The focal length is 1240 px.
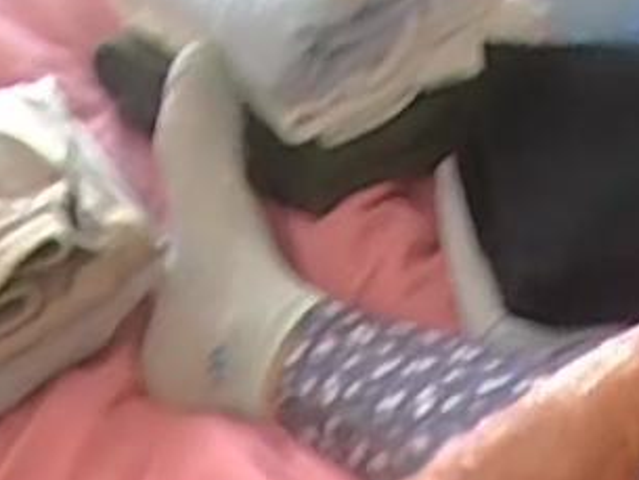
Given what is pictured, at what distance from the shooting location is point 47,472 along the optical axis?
0.641 m

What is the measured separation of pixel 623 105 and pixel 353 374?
0.207m

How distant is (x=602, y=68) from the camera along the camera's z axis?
664 mm

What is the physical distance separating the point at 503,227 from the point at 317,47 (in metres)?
0.158

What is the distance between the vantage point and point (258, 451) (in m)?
0.650

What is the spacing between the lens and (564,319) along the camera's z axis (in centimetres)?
62.0

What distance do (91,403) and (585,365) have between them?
1.160 ft

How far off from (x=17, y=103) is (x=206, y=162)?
0.526 ft

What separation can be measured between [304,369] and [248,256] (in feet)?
0.270

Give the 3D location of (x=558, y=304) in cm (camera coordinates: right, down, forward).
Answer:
(12.1, 3.3, 62.3)

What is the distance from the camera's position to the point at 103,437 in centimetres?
67.0

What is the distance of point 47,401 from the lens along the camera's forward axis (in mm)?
680

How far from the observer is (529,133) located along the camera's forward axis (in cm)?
66.3

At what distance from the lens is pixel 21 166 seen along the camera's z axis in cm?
72.8

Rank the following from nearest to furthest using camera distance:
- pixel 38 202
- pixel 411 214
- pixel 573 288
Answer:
pixel 573 288, pixel 38 202, pixel 411 214

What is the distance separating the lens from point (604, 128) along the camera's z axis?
66.3cm

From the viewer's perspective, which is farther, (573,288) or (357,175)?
(357,175)

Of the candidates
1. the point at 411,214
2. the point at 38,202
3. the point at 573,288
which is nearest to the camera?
the point at 573,288

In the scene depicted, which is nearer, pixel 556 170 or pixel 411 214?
pixel 556 170

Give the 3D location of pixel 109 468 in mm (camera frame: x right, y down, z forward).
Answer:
(-109, 119, 650)

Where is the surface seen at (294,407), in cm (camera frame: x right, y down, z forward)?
(-1.3, 8.8, 65.1)

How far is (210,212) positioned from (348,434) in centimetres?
16.6

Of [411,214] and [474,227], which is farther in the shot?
[411,214]
